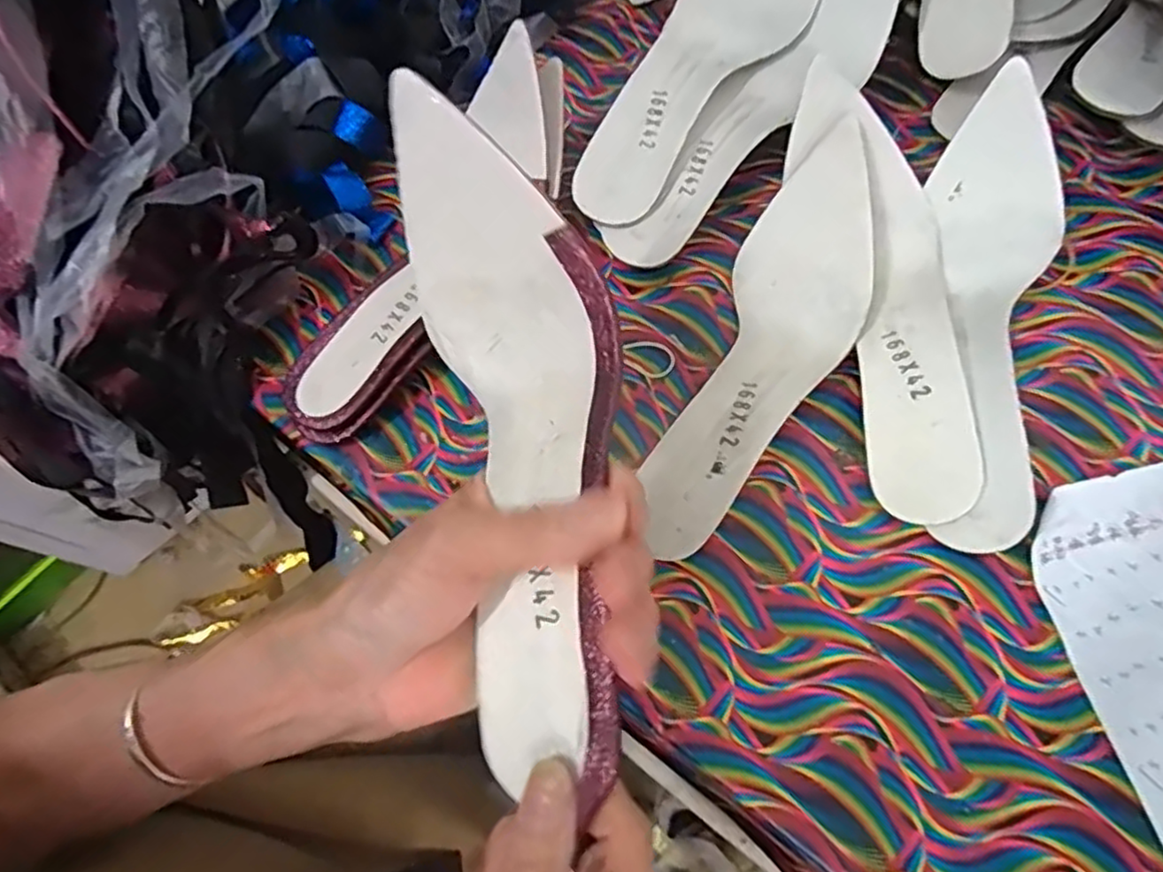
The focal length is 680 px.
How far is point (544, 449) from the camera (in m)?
0.229
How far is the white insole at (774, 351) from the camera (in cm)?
37.6
